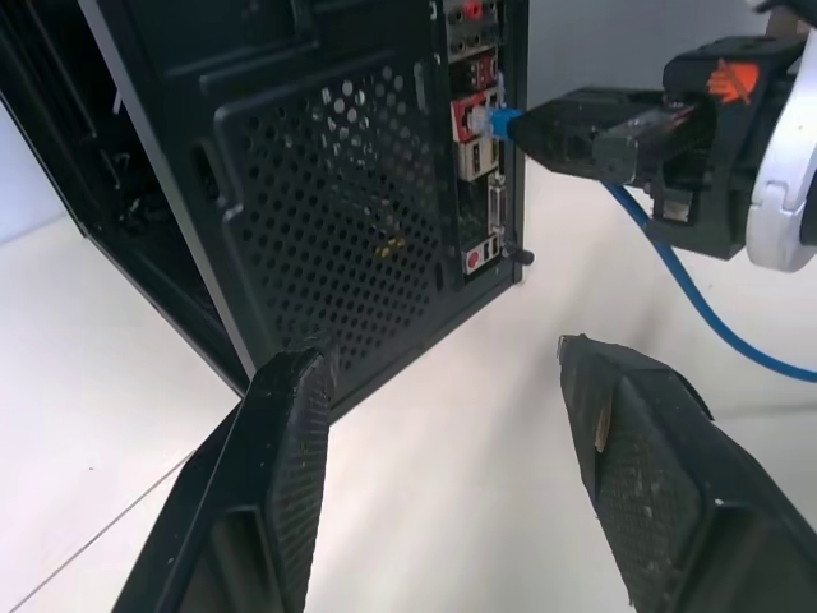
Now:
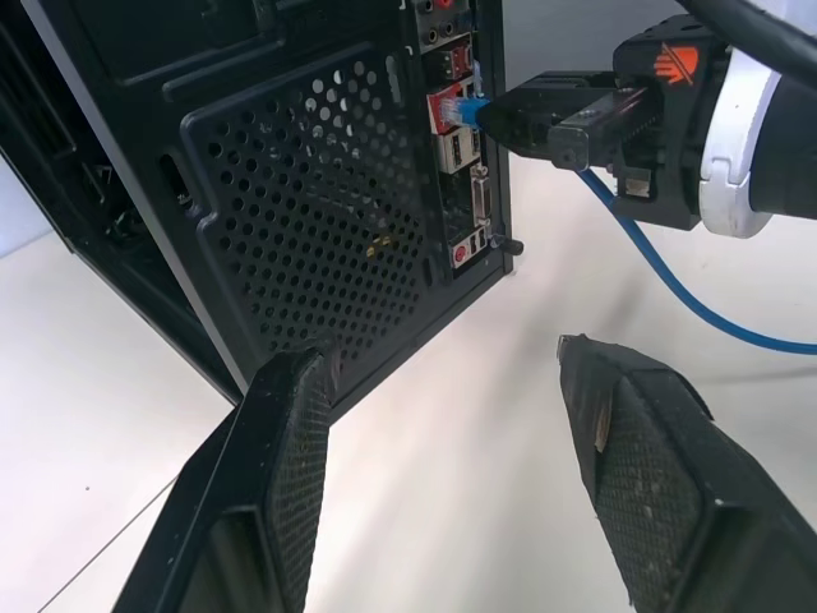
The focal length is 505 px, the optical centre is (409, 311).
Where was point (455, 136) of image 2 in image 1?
[475, 144]
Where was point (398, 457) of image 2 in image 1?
[401, 457]
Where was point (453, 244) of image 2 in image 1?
[466, 250]
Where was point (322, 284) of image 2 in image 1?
[337, 281]
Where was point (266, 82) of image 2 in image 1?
[298, 81]
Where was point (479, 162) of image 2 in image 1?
[497, 171]
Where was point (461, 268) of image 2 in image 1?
[472, 275]
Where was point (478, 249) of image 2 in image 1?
[490, 257]
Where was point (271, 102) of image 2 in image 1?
[301, 101]
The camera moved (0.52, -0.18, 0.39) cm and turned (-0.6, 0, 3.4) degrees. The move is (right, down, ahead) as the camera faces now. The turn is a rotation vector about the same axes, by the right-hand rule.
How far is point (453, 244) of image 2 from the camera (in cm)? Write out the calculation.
Same point in image 1: (466, 250)
Lens distortion: small
With the camera's turn undone = (466, 250) rotated by (0.6, 0, -3.4) degrees = (462, 241)
Disparity in x = 462 - 453 = 9 px, too small to triangulate
Depth ≈ 28.7 cm
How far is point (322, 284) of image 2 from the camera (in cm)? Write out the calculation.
Same point in image 1: (337, 281)
Lens distortion: small
With the camera's turn undone = (337, 281) rotated by (0.6, 0, -3.4) degrees = (335, 280)
Disparity in x = 335 - 322 = 13 px
Pixels from centre = 335 - 409 = -74 px
Depth = (focal length × move right - pixels from centre × move ahead) / disparity = (505 × 0.52 - (-74) × 0.39) / 13 = (262.6 - (-28.86)) / 13 = 291.46 / 13 = 22.4 cm
